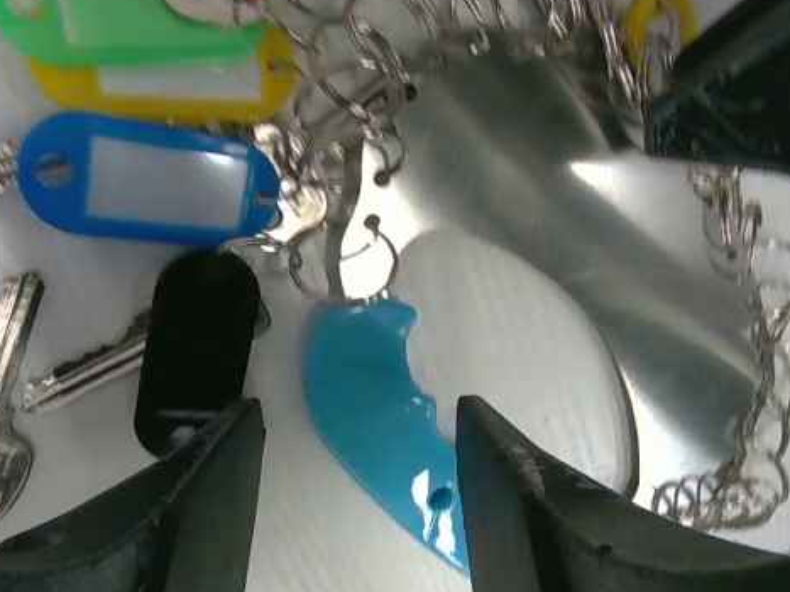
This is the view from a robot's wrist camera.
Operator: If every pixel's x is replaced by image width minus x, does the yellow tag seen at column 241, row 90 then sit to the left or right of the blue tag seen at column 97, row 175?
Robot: left
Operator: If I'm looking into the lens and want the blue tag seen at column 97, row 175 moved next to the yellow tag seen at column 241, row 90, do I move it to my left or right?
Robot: left
